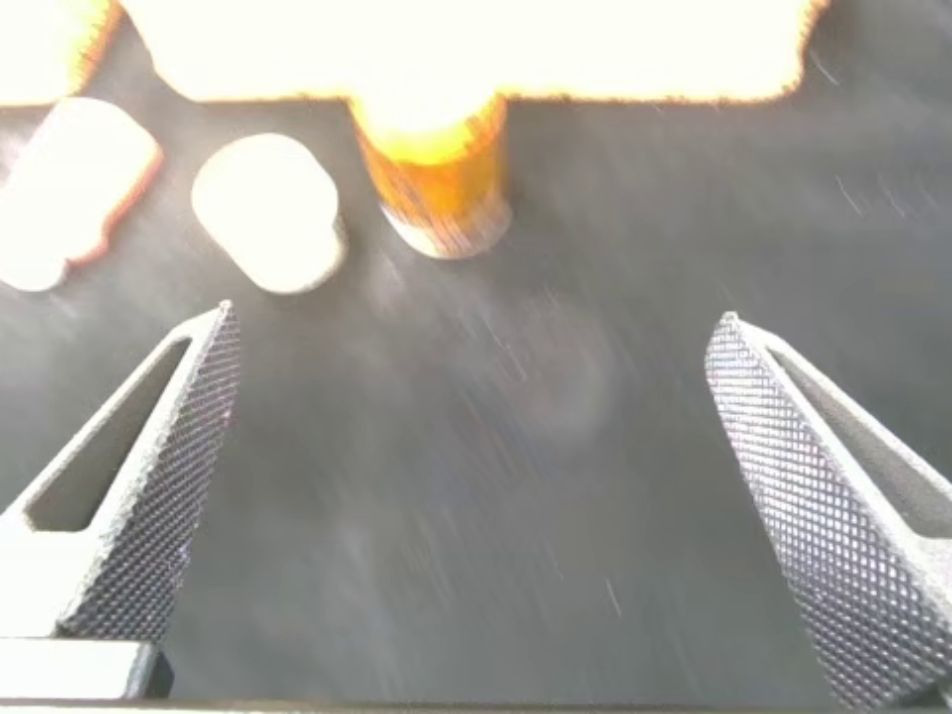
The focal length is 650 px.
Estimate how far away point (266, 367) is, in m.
0.332
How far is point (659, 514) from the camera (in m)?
0.268
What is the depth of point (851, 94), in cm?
34.6
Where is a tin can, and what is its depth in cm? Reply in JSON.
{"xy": [433, 131], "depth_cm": 27.2}
